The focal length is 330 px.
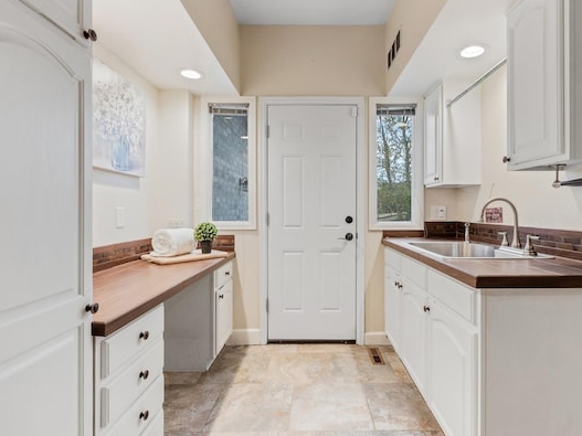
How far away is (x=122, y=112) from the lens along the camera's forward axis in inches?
83.7

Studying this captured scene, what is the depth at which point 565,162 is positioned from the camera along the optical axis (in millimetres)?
1179

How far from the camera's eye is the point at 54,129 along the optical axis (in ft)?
2.91

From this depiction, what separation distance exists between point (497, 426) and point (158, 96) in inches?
116

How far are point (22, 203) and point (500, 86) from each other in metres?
2.49

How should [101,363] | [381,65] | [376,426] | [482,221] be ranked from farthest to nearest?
[381,65]
[482,221]
[376,426]
[101,363]

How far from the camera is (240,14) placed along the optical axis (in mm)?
2683

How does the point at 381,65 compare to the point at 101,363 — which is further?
the point at 381,65

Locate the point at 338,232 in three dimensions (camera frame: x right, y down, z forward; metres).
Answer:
(0.41, 0.12, 2.82)

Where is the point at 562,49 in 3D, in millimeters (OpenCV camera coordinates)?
(973, -605, 1107)

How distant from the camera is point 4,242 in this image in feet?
2.48

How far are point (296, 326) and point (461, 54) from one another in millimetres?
2364

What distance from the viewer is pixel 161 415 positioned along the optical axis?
1502 mm

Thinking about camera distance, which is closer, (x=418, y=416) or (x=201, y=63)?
(x=418, y=416)

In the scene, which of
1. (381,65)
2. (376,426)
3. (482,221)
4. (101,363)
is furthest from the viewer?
(381,65)

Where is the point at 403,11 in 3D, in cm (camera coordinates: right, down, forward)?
(77, -141, 219)

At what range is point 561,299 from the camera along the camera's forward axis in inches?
44.2

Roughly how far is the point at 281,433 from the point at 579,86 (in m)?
2.01

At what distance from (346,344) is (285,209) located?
4.15ft

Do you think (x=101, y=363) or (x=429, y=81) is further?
(x=429, y=81)

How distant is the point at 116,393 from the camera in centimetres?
115

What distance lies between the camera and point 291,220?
2.85 meters

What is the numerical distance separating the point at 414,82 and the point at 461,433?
2.23 meters
